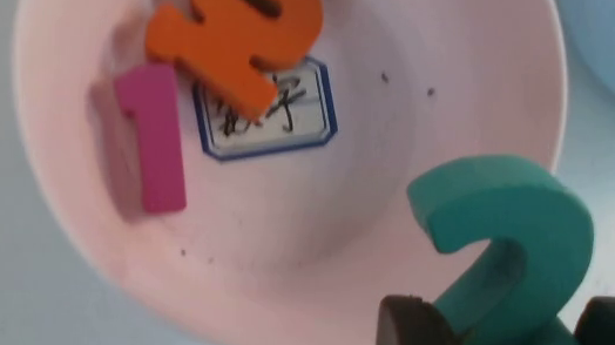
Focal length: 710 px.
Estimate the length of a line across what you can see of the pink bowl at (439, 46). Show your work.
Actual size ~ 12.3 cm
Edges: (24, 136), (560, 136)
Size in pixels = 560 - 24 = 536 px
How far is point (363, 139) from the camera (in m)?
0.199
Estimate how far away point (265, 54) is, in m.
0.184
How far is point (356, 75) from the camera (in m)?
0.200
